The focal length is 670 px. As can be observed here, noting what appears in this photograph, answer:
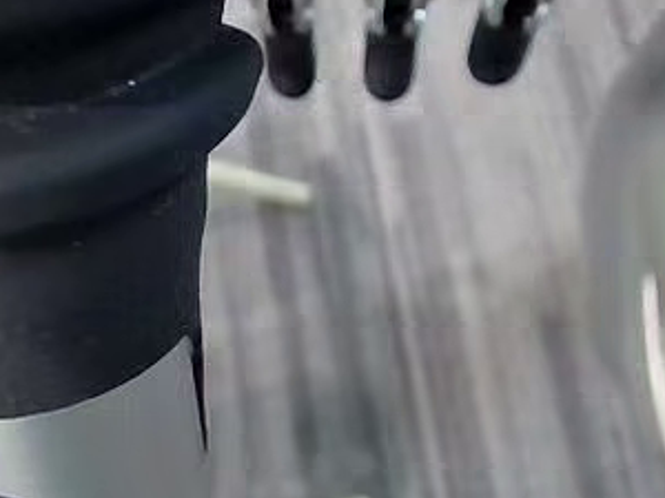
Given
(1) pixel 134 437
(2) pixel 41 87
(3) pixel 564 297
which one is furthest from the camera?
(3) pixel 564 297

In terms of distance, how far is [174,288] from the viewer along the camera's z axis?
6.7cm

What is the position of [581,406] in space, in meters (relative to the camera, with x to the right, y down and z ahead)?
(0.226, 0.142, 0.615)

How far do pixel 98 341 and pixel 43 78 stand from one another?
26 millimetres

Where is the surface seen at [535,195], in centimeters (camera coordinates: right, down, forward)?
(19.8, -5.2, 64.3)

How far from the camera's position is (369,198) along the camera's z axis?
739 millimetres

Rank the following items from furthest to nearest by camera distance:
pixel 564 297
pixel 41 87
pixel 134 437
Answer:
pixel 564 297 > pixel 134 437 > pixel 41 87

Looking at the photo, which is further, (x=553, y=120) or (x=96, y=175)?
(x=553, y=120)

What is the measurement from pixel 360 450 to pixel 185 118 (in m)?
0.716

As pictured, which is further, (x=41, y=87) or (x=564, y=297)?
(x=564, y=297)

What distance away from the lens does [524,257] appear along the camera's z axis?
0.648 m

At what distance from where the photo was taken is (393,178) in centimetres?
73.2

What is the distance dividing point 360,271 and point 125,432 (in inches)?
26.36

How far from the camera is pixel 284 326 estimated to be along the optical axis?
773 millimetres

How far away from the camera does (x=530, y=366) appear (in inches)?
25.36

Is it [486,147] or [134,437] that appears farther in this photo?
[486,147]

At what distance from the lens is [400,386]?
2.349 ft

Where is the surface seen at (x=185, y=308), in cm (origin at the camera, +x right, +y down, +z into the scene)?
(-1.5, 0.6, 7.1)

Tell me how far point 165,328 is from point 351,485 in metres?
0.712

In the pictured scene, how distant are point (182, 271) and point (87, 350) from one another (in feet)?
0.036

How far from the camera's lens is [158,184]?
5.7 cm

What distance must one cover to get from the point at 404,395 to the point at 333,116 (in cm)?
32.0

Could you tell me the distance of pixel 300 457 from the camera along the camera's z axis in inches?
29.55
